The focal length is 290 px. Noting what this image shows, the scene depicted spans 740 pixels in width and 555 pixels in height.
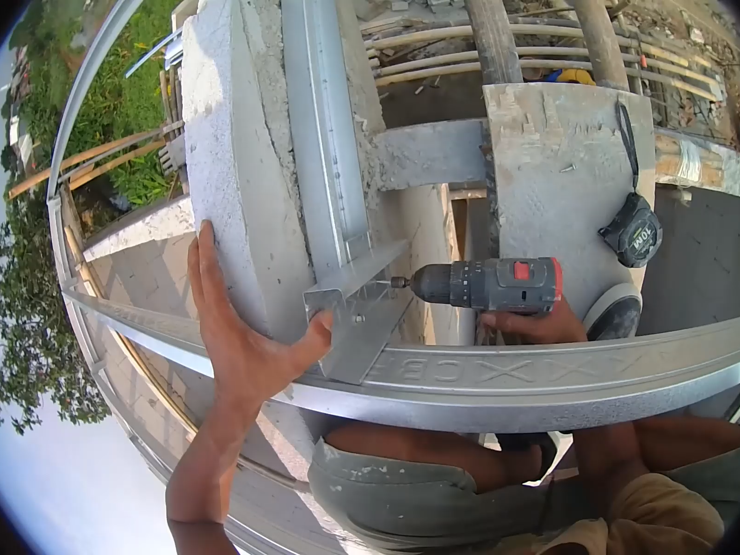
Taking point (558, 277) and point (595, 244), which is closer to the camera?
point (558, 277)

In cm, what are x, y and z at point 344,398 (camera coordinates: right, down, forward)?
(-2.0, 9.5, 20.8)

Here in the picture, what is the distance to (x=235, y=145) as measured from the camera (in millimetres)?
188

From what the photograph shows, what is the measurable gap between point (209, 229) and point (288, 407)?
0.18m

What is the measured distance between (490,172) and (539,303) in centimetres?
18.7

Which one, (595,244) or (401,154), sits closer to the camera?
(595,244)

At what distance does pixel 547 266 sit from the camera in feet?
0.74

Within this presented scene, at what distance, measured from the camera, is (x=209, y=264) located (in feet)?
0.65

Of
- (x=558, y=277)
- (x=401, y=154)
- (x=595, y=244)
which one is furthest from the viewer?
(x=401, y=154)

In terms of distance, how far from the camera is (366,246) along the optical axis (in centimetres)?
30.9

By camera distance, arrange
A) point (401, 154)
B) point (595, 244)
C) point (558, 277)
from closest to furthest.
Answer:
point (558, 277), point (595, 244), point (401, 154)

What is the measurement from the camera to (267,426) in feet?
0.92

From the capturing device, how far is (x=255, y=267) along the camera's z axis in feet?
0.71

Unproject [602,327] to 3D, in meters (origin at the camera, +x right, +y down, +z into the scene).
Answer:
(0.331, 0.075, 0.300)

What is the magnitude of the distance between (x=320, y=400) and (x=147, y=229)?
0.91 metres

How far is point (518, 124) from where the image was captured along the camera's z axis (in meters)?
0.26

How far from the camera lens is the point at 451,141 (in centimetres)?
36.2

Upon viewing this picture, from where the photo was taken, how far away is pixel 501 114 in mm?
257

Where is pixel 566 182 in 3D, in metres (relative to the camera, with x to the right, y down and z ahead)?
(0.238, -0.114, 0.271)

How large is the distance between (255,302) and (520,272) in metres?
0.23

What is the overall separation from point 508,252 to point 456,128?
190 millimetres

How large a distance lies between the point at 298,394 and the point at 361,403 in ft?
0.21
